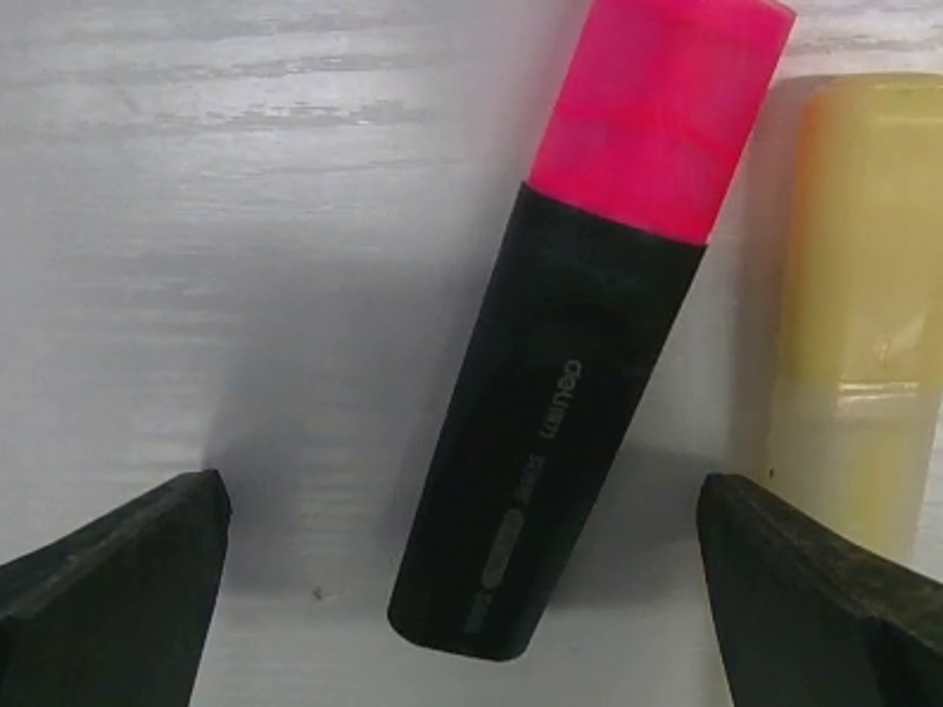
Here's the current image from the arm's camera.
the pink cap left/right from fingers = 3 cm to the right
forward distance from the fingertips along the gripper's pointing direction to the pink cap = 2 cm
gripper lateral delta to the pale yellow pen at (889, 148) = 6 cm to the right
